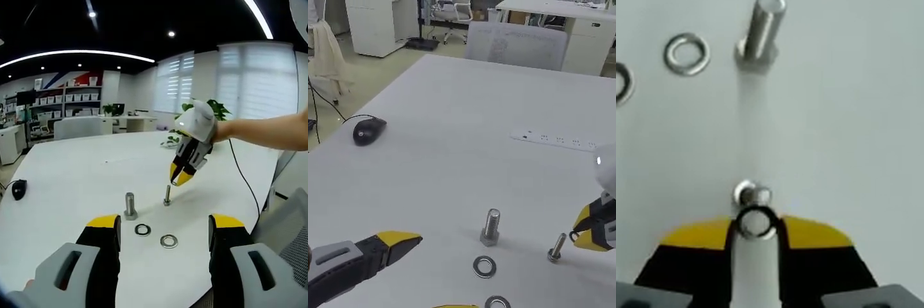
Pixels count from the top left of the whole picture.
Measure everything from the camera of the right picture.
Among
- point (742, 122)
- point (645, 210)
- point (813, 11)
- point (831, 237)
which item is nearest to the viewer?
point (831, 237)

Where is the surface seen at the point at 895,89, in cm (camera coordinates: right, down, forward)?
(11.1, -5.1, 23.3)

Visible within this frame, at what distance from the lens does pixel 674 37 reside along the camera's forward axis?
0.201 metres

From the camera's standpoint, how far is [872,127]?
221 mm

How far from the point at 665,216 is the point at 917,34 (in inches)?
11.05

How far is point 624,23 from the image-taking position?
7.73 inches

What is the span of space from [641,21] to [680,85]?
0.225 ft

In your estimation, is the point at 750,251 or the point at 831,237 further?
the point at 750,251

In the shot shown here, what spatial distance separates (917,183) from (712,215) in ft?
0.540

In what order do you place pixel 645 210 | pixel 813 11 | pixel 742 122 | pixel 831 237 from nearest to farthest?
pixel 831 237 < pixel 645 210 < pixel 742 122 < pixel 813 11

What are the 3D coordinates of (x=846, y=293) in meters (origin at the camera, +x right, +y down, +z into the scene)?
(0.020, 0.038, 0.070)

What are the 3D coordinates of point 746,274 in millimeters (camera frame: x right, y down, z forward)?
(-14, 83, 186)

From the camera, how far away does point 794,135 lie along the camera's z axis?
0.208 meters

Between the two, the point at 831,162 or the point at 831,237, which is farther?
the point at 831,162

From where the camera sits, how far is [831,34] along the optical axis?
0.752ft

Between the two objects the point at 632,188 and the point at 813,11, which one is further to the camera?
the point at 813,11

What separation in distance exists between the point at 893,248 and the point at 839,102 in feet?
0.413

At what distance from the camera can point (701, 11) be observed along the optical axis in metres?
0.210

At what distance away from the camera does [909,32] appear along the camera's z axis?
24.9 centimetres

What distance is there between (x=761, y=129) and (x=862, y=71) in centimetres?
10.1

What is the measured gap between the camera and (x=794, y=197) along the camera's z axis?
20.1 cm

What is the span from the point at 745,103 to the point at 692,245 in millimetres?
134

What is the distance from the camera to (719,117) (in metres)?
0.200
